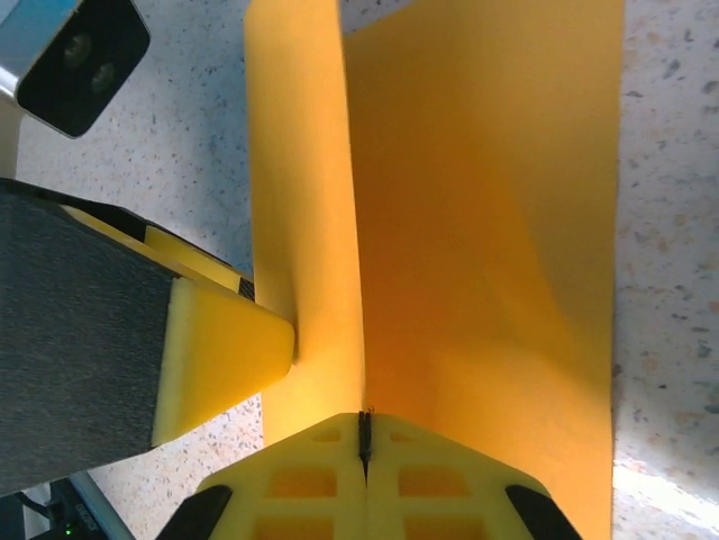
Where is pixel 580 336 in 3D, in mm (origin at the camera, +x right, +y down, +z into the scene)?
(52, 15, 104)

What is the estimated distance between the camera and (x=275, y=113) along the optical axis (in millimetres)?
139

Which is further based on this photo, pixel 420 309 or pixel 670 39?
pixel 420 309

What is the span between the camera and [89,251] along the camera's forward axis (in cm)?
8.4

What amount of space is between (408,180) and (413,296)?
0.113 feet

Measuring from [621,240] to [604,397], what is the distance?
3.7 centimetres

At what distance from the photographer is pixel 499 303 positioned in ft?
0.38

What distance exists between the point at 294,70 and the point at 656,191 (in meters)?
0.10

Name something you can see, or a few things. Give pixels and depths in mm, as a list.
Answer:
- paper (483, 225): 116 mm

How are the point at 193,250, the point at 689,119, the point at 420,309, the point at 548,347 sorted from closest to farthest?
the point at 689,119
the point at 548,347
the point at 420,309
the point at 193,250

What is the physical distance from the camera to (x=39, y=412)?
83 mm

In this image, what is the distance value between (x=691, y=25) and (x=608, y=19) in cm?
1.6

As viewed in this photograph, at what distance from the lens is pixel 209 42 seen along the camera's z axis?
197mm

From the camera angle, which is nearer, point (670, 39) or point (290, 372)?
point (670, 39)

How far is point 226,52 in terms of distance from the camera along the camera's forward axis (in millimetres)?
189

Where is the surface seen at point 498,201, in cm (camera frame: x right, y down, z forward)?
(3.5, -1.9, 11.3)

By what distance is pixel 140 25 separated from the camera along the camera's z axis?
0.441 ft

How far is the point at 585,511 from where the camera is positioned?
0.11m
